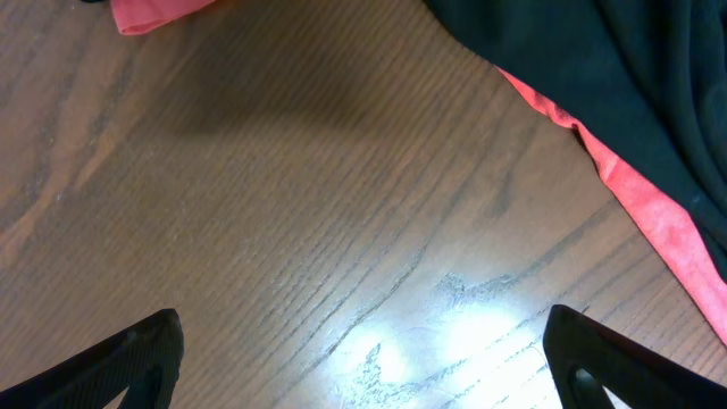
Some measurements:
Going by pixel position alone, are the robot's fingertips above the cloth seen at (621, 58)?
No.
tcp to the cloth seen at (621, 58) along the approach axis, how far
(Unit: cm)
About 12.3 cm.
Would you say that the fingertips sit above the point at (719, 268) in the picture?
No.
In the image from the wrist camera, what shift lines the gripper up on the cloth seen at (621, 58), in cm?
12.9 cm right and 6.1 cm up to line up with the cloth seen at (621, 58).
